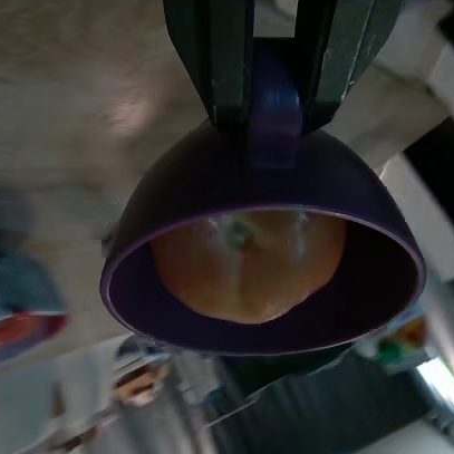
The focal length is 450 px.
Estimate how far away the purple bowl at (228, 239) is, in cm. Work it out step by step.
Actual span ~ 8.4 cm
Endpoints: (117, 232), (421, 253)
Span in pixels = sqrt((421 - 117)**2 + (253 - 232)**2) = 305 px
Depth = focal length * actual span / span in pixels = 450 * 8.4 / 305 = 12.4 cm
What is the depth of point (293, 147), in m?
0.084
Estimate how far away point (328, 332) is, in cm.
14.6
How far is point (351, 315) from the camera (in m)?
0.142
